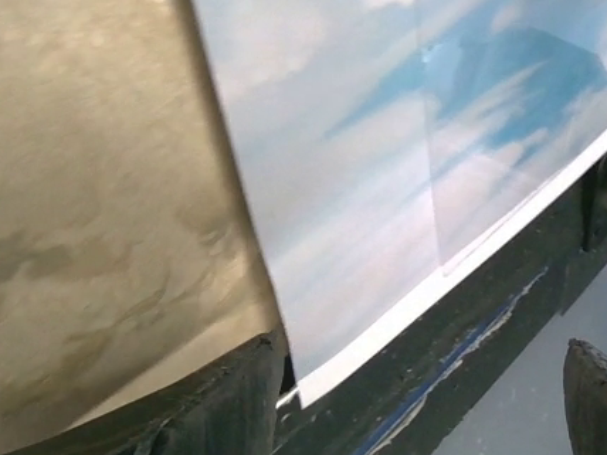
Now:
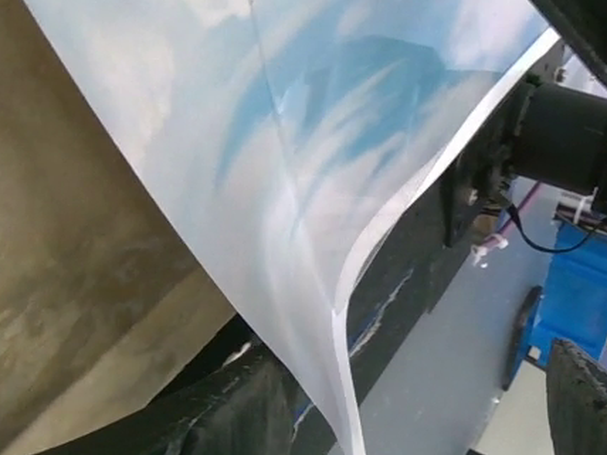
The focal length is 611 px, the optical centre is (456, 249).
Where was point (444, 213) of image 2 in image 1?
[583, 217]
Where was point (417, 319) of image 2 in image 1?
[549, 319]
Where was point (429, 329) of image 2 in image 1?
[560, 332]
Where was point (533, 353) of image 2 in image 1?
out of view
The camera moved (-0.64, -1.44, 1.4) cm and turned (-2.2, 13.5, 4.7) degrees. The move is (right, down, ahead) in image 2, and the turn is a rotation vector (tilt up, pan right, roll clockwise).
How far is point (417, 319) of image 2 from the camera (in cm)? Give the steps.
In image 1: (549, 319)
Lens distortion: small
Without the rotation = (549, 319) rotated by (2.2, -13.5, -4.7) degrees = (409, 293)
Disparity in y = 293 - 319 = -26 px
Pixels from centre = 293 - 249 = 44 px
Depth = (focal length * move down - pixels from centre * move ahead) / disparity = (611 * (-1.44) - 44 * 1.4) / (-26) = (-879.84 - 61.6) / (-26) = -941.44 / (-26) = 36.2 cm
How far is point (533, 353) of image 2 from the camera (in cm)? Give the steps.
In image 1: out of view, so can't triangulate
Depth by eye: about 98.6 cm
